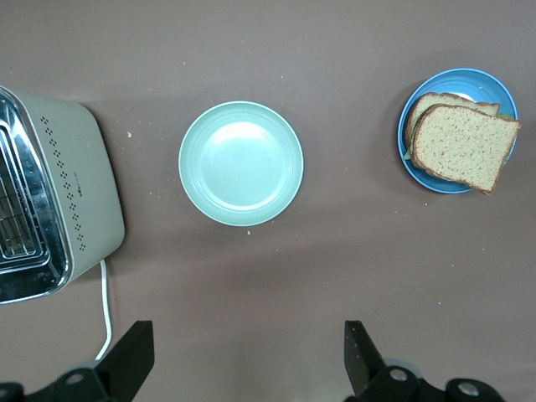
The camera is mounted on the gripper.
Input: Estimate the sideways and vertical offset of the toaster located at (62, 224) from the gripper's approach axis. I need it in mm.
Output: In the gripper's own frame, pointing the fingers straight at the toaster located at (62, 224) calls for a shift of 233 millimetres to the left and 21 millimetres up.
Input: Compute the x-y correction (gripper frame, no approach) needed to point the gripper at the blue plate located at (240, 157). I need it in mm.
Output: Go 39 millimetres to the left and 107 millimetres up.
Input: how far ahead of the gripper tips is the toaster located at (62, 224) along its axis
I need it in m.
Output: About 0.213 metres.
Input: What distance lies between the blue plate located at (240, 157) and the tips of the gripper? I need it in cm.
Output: approx 39.7 centimetres
